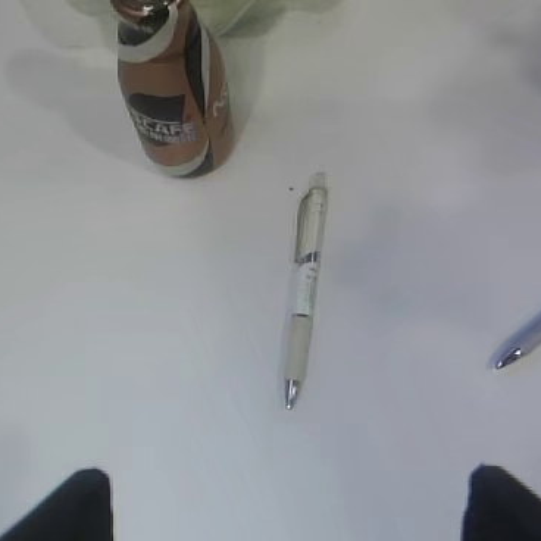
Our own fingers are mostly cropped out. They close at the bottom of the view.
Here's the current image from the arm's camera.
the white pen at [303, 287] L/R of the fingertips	right
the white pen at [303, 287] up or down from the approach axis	down
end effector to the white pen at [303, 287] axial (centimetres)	30.1
